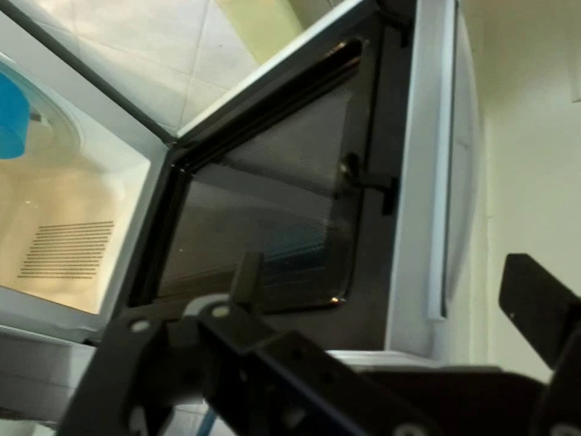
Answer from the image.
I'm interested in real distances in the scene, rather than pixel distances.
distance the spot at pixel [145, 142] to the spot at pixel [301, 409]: 0.453 m
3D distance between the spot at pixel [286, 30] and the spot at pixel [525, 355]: 0.383 m
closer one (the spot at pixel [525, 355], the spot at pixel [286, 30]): the spot at pixel [286, 30]
